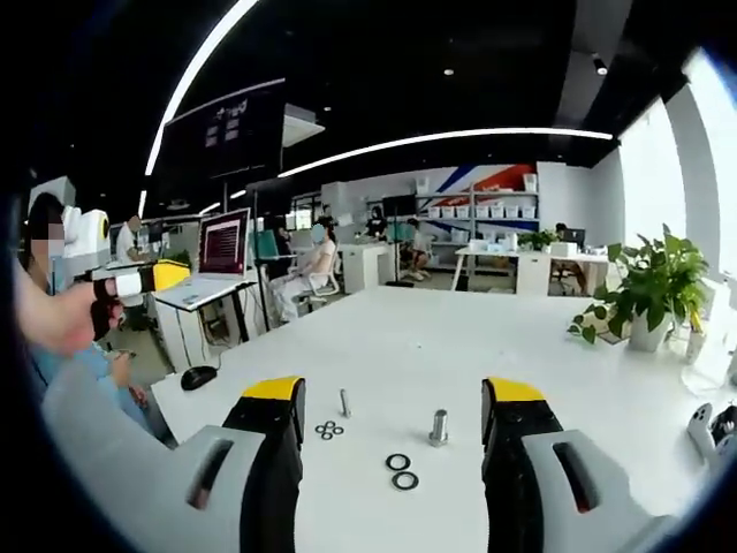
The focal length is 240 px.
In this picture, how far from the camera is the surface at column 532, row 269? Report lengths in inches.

119.7

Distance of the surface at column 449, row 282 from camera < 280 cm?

No.

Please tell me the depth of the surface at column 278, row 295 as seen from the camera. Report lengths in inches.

96.3

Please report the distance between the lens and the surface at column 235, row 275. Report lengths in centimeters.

76.4

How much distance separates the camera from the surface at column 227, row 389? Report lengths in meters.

0.394

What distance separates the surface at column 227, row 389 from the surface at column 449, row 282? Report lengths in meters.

4.197

